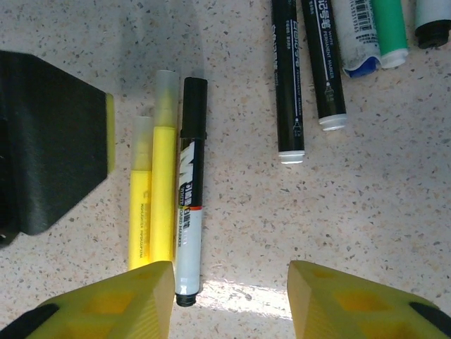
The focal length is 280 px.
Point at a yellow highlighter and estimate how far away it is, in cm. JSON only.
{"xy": [166, 98], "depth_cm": 17.8}
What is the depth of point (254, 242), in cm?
18.0
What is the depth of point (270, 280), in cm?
17.9
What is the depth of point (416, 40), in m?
0.155
